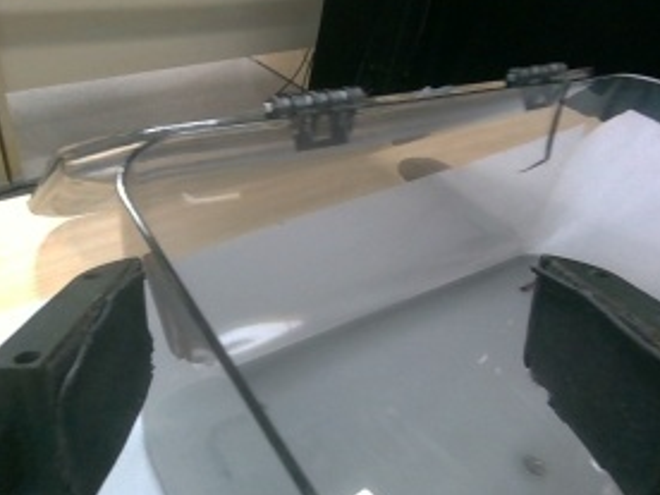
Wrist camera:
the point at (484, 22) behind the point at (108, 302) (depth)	119 cm
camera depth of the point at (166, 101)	174 cm
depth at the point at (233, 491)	15 cm
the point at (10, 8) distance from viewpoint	107 cm
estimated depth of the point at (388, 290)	23 cm
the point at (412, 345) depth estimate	22 cm
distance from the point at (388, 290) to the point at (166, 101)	170 cm
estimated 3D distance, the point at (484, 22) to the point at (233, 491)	133 cm
